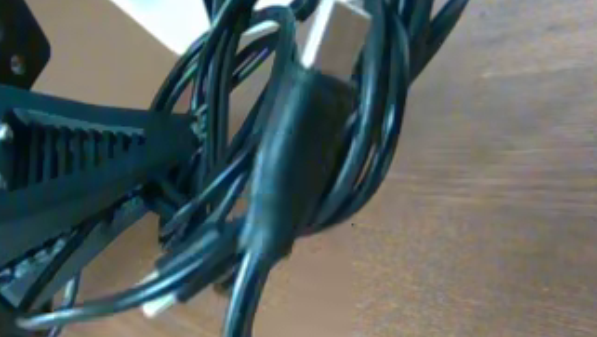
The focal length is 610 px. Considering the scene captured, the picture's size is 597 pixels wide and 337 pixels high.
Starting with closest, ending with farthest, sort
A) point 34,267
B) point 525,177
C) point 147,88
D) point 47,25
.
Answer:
point 34,267 < point 525,177 < point 47,25 < point 147,88

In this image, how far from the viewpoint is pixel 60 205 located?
17.0 cm

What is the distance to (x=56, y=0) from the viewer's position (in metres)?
0.915

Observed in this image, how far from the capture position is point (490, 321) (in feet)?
1.097

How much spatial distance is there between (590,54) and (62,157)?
1.118 feet

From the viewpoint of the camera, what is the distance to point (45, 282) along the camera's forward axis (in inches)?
7.27

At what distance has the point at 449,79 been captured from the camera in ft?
1.606

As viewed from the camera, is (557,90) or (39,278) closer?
(39,278)

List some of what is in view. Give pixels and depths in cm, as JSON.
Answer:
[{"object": "plug", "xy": [335, 43], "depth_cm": 10.4}]

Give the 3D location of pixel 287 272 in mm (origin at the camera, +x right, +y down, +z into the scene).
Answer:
(-10, 83, 482)

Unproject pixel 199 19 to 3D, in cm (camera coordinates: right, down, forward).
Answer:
(-14.9, -22.1, 90.4)

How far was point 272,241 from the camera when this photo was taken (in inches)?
4.06

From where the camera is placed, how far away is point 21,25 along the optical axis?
0.786 feet

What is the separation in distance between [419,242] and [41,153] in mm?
276

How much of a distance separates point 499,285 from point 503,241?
0.095 feet

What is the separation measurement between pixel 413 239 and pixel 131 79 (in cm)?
70.2

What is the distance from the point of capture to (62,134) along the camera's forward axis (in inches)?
7.55

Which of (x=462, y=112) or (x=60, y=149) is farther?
(x=462, y=112)
